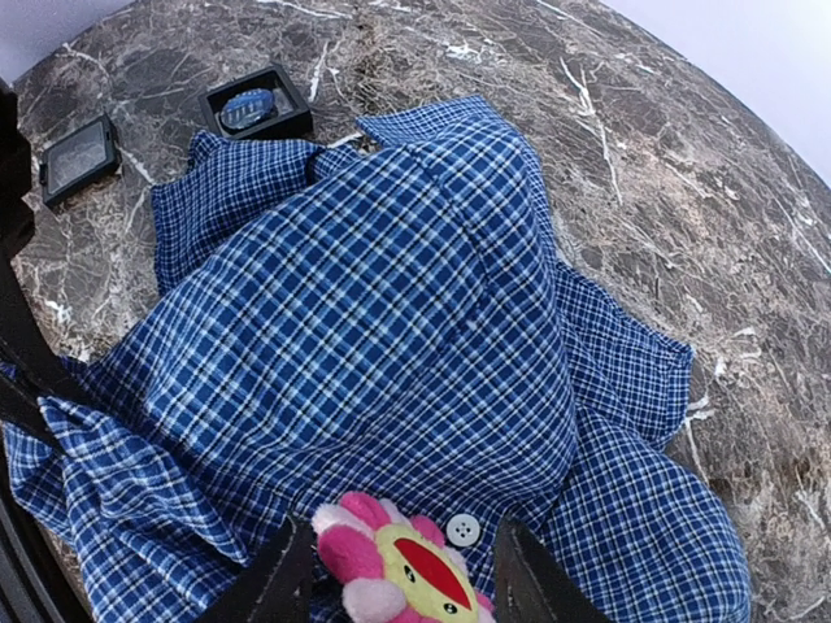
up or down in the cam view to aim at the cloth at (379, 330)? From the wrist cam's viewpoint, getting the tool on the cloth means going up.
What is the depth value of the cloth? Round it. Along the camera's viewing axis, the cloth is 5 inches out.
